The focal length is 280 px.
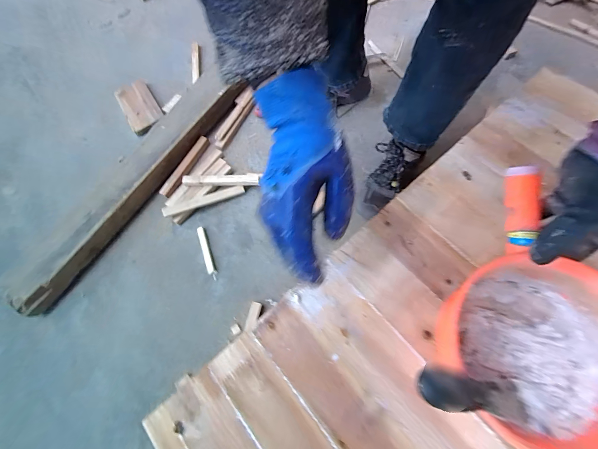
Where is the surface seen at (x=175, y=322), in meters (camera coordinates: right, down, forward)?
(-0.249, 0.198, 0.572)

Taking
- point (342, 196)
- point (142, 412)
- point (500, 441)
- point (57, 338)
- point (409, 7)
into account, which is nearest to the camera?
point (342, 196)

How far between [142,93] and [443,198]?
814 millimetres

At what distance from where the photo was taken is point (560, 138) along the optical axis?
1.598ft

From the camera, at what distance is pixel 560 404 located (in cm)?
32.8

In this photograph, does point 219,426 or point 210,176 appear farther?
point 210,176

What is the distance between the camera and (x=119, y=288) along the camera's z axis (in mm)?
602

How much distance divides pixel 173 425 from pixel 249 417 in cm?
10.0

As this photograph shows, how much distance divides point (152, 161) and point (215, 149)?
14.9 cm

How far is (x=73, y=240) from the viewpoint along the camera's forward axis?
22.96 inches

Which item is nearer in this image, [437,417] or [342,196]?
[342,196]

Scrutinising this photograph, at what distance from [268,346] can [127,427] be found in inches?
13.43

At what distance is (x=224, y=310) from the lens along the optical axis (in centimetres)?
56.6

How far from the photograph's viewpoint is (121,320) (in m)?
0.58

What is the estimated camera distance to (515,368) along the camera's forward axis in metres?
0.35

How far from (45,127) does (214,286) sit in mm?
654

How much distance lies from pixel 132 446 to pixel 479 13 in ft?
2.69

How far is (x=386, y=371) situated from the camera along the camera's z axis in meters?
0.39

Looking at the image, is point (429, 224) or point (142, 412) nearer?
point (429, 224)

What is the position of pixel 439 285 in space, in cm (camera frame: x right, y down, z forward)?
(20.0, 8.6, 42.0)

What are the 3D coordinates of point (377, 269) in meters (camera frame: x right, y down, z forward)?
(0.116, 0.066, 0.431)

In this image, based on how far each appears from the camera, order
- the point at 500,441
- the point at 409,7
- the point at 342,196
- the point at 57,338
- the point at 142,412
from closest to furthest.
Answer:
the point at 342,196
the point at 500,441
the point at 142,412
the point at 57,338
the point at 409,7

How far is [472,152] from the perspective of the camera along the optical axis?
484 millimetres
